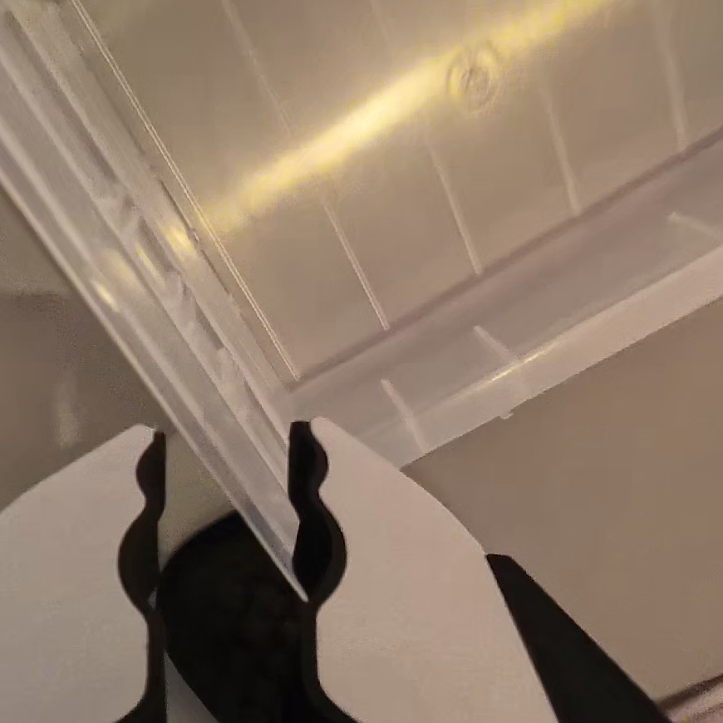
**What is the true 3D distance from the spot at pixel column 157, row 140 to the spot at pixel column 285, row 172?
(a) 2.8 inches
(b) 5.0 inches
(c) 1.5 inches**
c

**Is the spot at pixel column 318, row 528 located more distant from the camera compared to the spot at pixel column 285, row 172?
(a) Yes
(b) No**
b

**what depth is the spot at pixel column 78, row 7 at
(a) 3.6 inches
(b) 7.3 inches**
b

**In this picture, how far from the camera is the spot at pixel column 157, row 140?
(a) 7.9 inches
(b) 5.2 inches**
a

